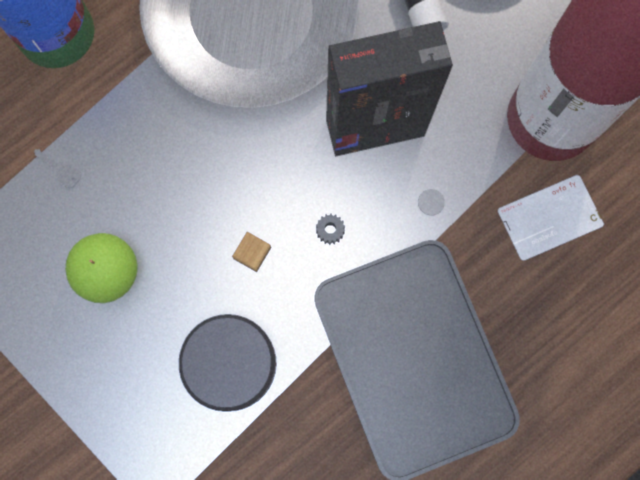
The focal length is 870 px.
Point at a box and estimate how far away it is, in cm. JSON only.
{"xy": [385, 87], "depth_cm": 67.5}
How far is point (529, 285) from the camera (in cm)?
80.9
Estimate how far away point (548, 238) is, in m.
0.817
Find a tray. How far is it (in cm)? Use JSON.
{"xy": [415, 360], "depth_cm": 79.2}
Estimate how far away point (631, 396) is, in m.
0.790
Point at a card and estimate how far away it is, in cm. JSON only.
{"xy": [550, 217], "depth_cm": 82.1}
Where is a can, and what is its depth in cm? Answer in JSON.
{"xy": [227, 363], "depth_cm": 76.0}
